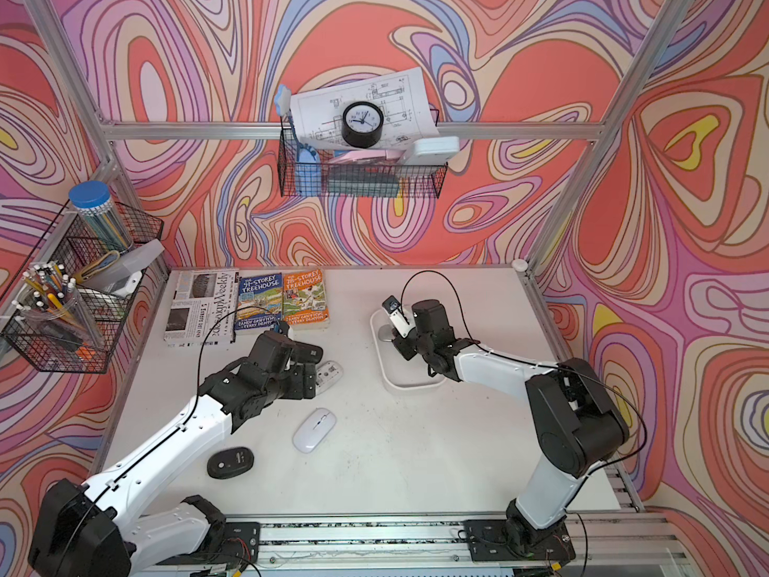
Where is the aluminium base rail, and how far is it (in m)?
(301, 557), 0.737 m
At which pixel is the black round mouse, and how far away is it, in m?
(229, 462), 0.822 m
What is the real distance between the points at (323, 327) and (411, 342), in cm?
30.5
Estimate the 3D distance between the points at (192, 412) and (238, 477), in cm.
38.4
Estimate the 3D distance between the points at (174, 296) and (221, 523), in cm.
64.8
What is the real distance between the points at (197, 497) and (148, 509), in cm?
25.8
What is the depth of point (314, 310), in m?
1.083
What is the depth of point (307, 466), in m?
0.850
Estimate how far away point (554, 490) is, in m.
0.562
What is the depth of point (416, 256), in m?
1.241
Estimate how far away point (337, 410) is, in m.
0.925
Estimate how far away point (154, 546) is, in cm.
51.6
